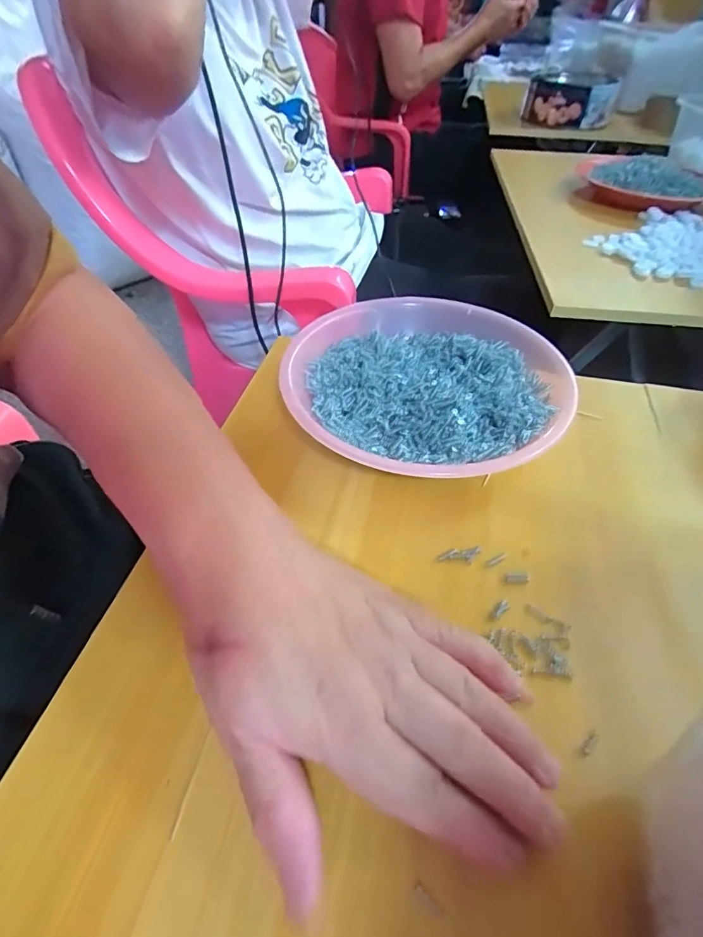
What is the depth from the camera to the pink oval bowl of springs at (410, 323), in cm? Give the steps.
Edge pixels: (279, 388), (578, 388)
True size across the view ~ 20.8 cm
Size in the image = 578 - 279 = 299 px
Focal length ~ 470 px
Depth = focal length * true size / size in the image = 470 * 20.8 / 299 = 32.7 cm
